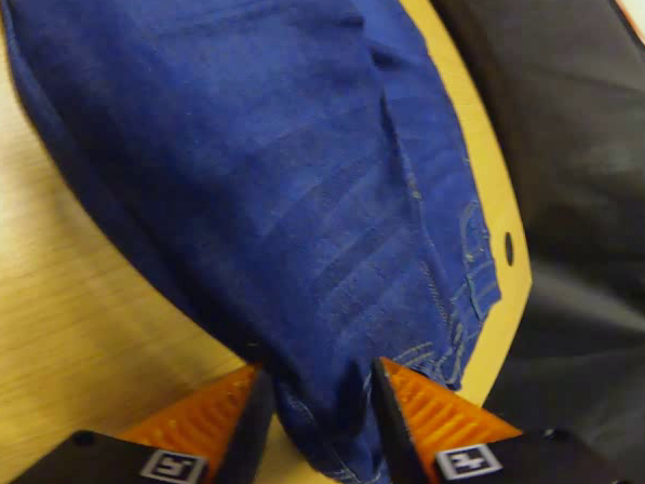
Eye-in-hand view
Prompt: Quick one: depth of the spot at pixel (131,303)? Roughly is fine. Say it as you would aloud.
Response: four inches

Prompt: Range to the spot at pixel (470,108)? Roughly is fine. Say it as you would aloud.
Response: seventeen inches

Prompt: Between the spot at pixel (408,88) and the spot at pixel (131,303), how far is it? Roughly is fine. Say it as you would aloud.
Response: ten inches

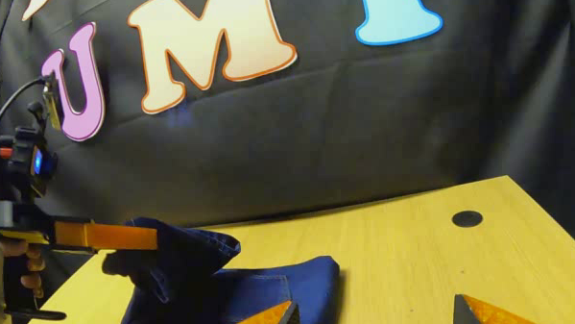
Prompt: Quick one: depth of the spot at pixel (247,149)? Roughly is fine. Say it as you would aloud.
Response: twenty-six inches

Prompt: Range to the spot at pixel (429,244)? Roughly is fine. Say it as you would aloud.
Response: seventeen inches

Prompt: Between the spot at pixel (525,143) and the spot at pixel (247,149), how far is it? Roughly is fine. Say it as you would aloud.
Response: twenty-four inches

